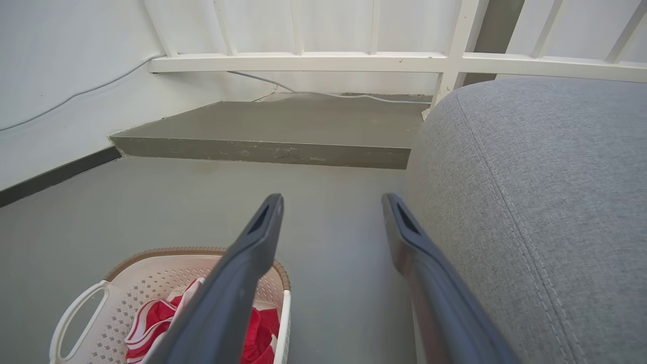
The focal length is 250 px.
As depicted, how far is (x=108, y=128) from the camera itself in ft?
2.482

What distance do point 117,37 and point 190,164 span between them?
1.281ft

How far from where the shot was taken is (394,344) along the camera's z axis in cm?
38.4

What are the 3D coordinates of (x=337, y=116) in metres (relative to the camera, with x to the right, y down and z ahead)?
(0.049, -0.199, 0.787)

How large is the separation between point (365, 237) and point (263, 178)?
0.326m

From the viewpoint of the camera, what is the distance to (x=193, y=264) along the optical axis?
1.283 ft

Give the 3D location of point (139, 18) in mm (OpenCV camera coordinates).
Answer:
(-503, -442, 658)

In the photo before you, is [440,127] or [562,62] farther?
[562,62]

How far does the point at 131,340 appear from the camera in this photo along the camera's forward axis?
14.19 inches

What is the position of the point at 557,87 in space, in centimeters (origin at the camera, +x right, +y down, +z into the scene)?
(26.9, -10.4, 27.2)

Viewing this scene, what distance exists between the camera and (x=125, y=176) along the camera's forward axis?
735 millimetres

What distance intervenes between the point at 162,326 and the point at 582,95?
0.631m

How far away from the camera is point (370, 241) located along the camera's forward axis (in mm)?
526

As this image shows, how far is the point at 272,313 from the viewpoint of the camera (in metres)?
0.373

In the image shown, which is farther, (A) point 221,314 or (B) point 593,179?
(B) point 593,179

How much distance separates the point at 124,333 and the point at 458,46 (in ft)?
2.860

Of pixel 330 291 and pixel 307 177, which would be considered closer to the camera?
pixel 330 291

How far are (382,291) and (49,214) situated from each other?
87.8 centimetres

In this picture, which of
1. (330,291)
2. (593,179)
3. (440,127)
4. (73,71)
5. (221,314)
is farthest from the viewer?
(73,71)

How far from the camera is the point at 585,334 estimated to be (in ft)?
0.388

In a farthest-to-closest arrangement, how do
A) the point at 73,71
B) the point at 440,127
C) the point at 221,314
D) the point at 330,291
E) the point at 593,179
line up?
1. the point at 73,71
2. the point at 330,291
3. the point at 440,127
4. the point at 593,179
5. the point at 221,314

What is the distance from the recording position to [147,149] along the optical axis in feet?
2.576

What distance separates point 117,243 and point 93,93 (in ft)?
1.487
